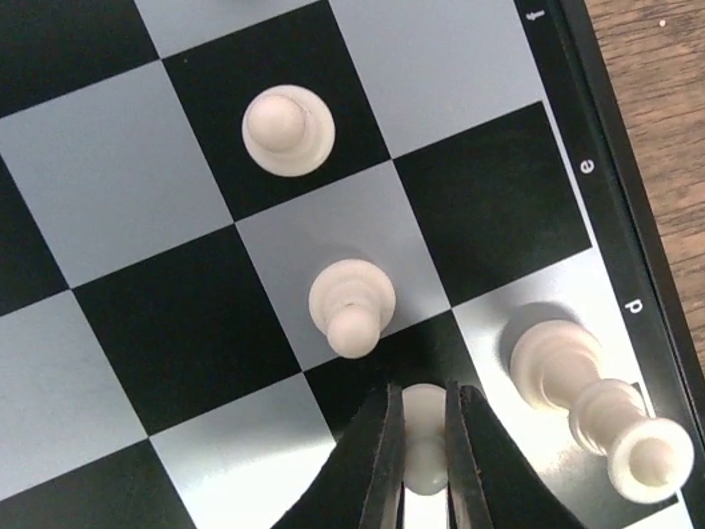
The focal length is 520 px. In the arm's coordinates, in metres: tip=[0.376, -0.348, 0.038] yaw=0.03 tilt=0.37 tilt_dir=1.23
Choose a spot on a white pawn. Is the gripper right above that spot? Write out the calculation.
White pawn: pixel (557, 359)
Where the gripper would land: (425, 415)
Error right in the image ≈ 0.024 m
Error up in the image ≈ 0.010 m
Image right, in the arm's axes = (cos(yaw), sin(yaw)) = (cos(0.03), sin(0.03)) = (1.000, 0.030)
Image up, in the arm's axes = (-sin(yaw), cos(yaw)) = (-0.030, 1.000)
Move = error right * image right + error up * image up = 0.024 * (1.000, 0.030) + 0.010 * (-0.030, 1.000) = (0.024, 0.011) m
New position = tip + move = (0.376, -0.348) + (0.024, 0.011) = (0.400, -0.337) m
Length of the move = sqrt(0.024^2 + 0.011^2) = 0.026 m
Lined up (within 0.02 m)? 0.026 >= 0.02, so no
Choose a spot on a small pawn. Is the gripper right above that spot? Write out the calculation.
Small pawn: pixel (288, 123)
Where the gripper would land: (425, 415)
Error right in the image ≈ -0.021 m
Error up in the image ≈ 0.052 m
Image right, in the arm's axes = (cos(yaw), sin(yaw)) = (cos(0.03), sin(0.03)) = (1.000, 0.030)
Image up, in the arm's axes = (-sin(yaw), cos(yaw)) = (-0.030, 1.000)
Move = error right * image right + error up * image up = -0.021 * (1.000, 0.030) + 0.052 * (-0.030, 1.000) = (-0.023, 0.051) m
New position = tip + move = (0.376, -0.348) + (-0.023, 0.051) = (0.353, -0.297) m
Length of the move = sqrt((-0.023)^2 + 0.051^2) = 0.056 m
Lined up (within 0.02 m)? 0.056 >= 0.02, so no
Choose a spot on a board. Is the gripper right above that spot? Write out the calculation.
Board: pixel (172, 399)
Where the gripper would land: (425, 415)
Error right in the image ≈ -0.048 m
Error up in the image ≈ 0.002 m
Image right, in the arm's axes = (cos(yaw), sin(yaw)) = (cos(0.03), sin(0.03)) = (1.000, 0.030)
Image up, in the arm's axes = (-sin(yaw), cos(yaw)) = (-0.030, 1.000)
Move = error right * image right + error up * image up = -0.048 * (1.000, 0.030) + 0.002 * (-0.030, 1.000) = (-0.048, 0.001) m
New position = tip + move = (0.376, -0.348) + (-0.048, 0.001) = (0.328, -0.347) m
Length of the move = sqrt((-0.048)^2 + 0.001^2) = 0.048 m
Lined up (within 0.02 m)? 0.048 >= 0.02, so no
